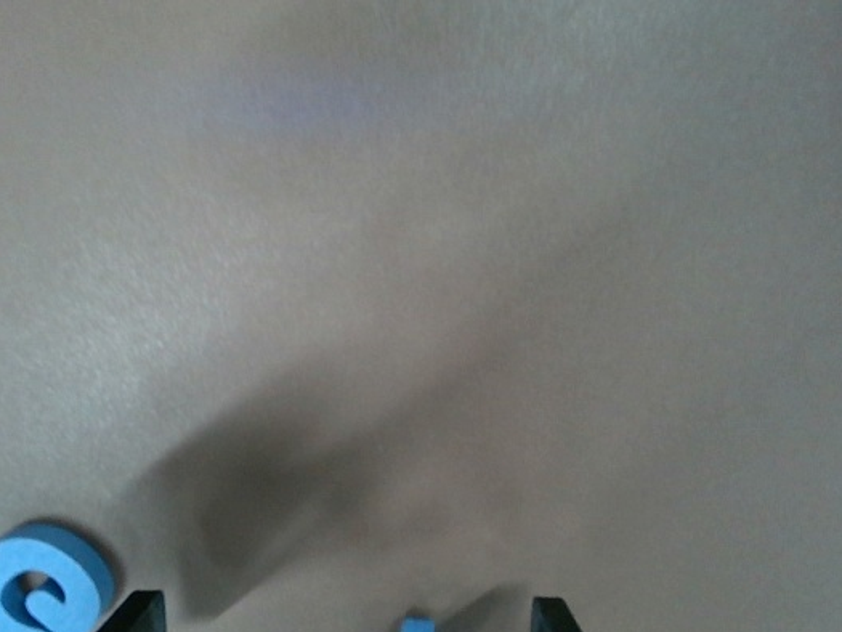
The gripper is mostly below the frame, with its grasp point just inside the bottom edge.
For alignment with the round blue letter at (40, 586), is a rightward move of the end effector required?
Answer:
no
